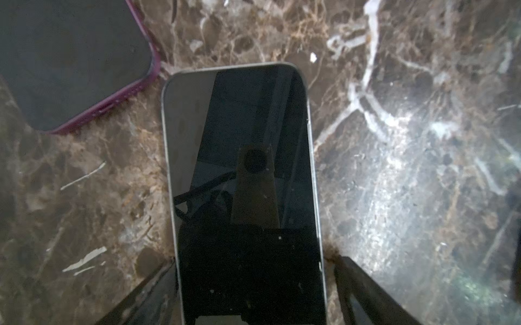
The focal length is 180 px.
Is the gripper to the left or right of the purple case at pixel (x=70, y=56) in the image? right
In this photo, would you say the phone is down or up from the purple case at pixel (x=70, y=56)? down
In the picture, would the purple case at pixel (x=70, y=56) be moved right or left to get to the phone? right
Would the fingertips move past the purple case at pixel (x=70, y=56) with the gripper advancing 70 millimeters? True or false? True.
